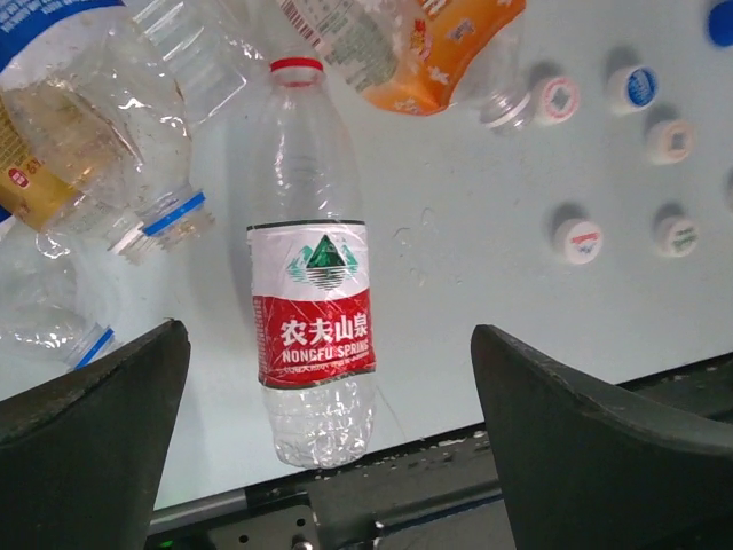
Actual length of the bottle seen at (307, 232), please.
22.4 centimeters or so.

